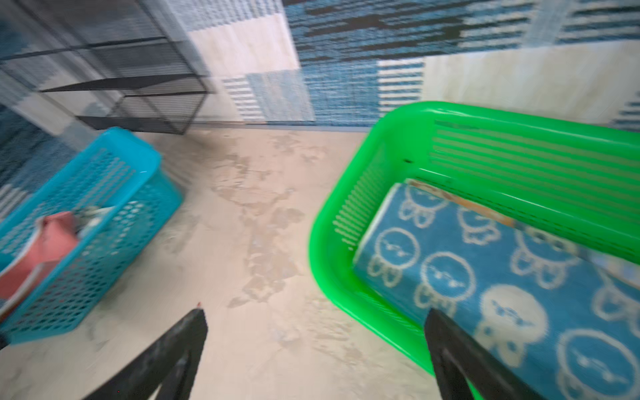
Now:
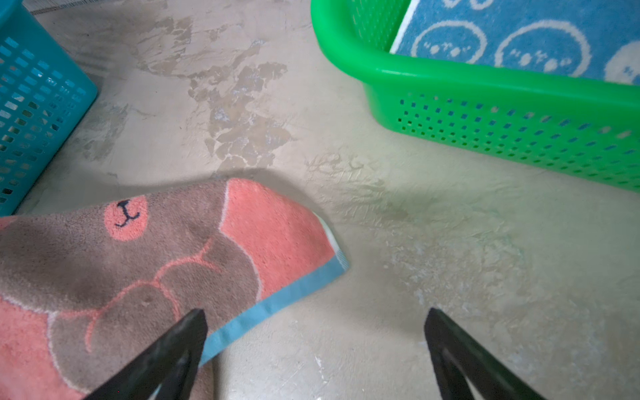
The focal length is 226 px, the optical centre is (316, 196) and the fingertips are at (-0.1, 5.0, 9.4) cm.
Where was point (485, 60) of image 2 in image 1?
[415, 267]
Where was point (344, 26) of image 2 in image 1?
[321, 247]
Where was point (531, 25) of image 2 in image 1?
[444, 253]
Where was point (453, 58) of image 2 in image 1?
[398, 257]
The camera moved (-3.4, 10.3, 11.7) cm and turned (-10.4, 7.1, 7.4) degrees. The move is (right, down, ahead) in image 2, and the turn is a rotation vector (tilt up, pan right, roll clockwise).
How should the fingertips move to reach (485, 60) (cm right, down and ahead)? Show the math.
Same point in image 1: (415, 267)
Lens distortion: small, but non-square pixels can throw off triangulation
Estimated depth ≈ 15.9 cm
Right of the camera ≈ 11.9 cm
Down from the camera ≈ -9.0 cm
From the fingertips = (right, down, depth) − fingertips = (11.9, -9.0, 15.9) − (-0.1, 5.0, 9.4) = (12.0, -14.0, 6.5) cm
Between the fingers? no
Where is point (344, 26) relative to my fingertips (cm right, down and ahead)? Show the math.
Same point in image 1: (321, 247)
Lens distortion: small, but non-square pixels can throw off triangulation
Estimated depth ≈ 12.3 cm
Right of the camera ≈ 1.5 cm
Down from the camera ≈ -8.7 cm
From the fingertips = (right, down, depth) − fingertips = (1.5, -8.7, 12.3) − (-0.1, 5.0, 9.4) = (1.6, -13.7, 2.9) cm
Between the fingers? no
